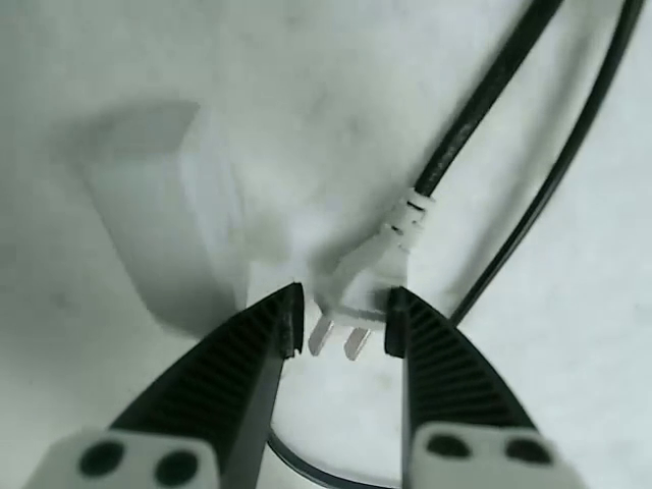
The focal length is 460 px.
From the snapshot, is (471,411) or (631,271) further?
(631,271)

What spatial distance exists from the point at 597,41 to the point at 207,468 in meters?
0.106

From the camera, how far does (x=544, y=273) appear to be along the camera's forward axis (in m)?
0.120

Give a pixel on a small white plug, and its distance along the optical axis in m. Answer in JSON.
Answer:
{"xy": [360, 289], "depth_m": 0.114}

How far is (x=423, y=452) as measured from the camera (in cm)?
7.2

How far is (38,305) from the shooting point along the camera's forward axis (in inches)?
5.15

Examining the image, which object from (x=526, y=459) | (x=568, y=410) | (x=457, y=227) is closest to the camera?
(x=526, y=459)

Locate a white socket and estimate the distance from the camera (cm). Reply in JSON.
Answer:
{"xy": [167, 204], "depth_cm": 8.4}

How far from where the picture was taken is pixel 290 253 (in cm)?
12.0

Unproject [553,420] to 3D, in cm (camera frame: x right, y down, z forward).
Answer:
(7.1, 5.7, 15.0)

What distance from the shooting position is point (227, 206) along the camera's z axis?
0.104 metres

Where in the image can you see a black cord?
(480, 92)

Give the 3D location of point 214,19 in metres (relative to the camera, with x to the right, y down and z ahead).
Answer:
(-0.024, -0.045, 0.092)

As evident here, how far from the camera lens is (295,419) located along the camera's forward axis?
154mm

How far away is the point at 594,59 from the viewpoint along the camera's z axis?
0.307ft

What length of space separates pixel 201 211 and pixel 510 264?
7.8 cm

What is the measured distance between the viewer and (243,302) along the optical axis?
11.7 centimetres

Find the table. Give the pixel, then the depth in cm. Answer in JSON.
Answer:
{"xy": [306, 82], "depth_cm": 9.8}

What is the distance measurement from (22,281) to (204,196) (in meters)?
0.073

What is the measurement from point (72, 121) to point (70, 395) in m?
0.094
